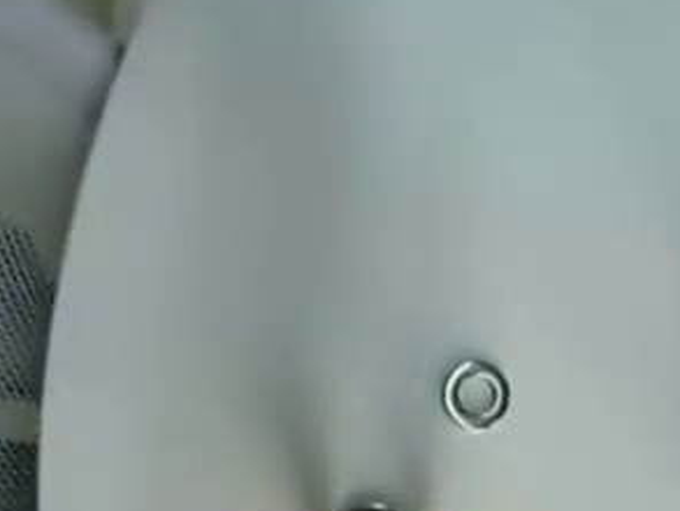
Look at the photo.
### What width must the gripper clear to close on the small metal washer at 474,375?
Best guess: 1.9 centimetres.

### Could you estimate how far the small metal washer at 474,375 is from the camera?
I'd say 13.1 centimetres.

